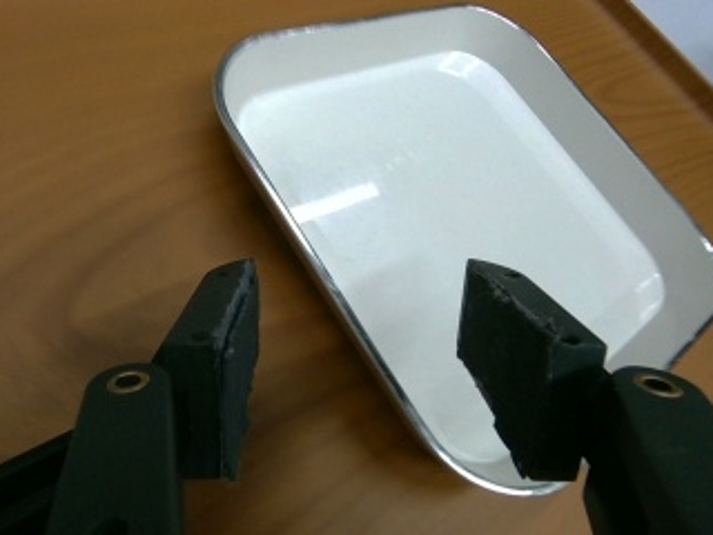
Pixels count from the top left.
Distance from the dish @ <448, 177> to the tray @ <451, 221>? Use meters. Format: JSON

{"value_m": 0.020}

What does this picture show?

It shows a robot gripper's open black fingers near an empty white tray on a wood-grain surface.

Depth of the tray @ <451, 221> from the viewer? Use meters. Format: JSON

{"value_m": 0.176}

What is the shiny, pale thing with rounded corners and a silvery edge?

It is a shallow white tray.

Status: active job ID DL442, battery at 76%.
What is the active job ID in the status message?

DL442

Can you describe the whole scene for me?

A shallow white tray with rounded corners and a metallic rim rests on a brown wood-grain surface. Two black gripper fingers reach in from the bottom of the view, one over the bare wood and the other over part of the tray. The tray is empty apart from some reflected light.

